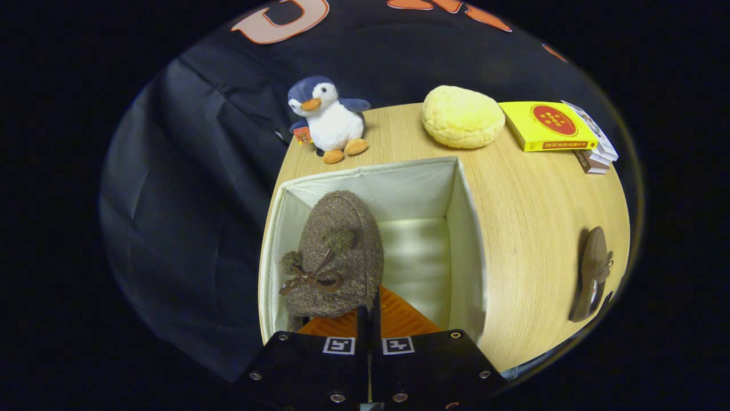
| camera range to the spot at pixel (317, 265) (centimeters) | 12.5 |
| the brown fuzzy shoe at (339, 251) range from camera (centimeters) | 13.0 |
| distance from camera to the plush penguin at (331, 117) (centimeters) | 33.3 |
| depth diff the spot at pixel (307, 138) - the yellow bun-shaped cushion at (463, 116) (centimeters) | 13.9 |
| 3D dist the plush penguin at (331, 117) to the spot at pixel (383, 109) (centimeters) | 21.5 |
| the spot at pixel (463, 111) range from camera (centimeters) | 25.3 |
| camera range to the spot at pixel (470, 161) (centimeters) | 33.1 |
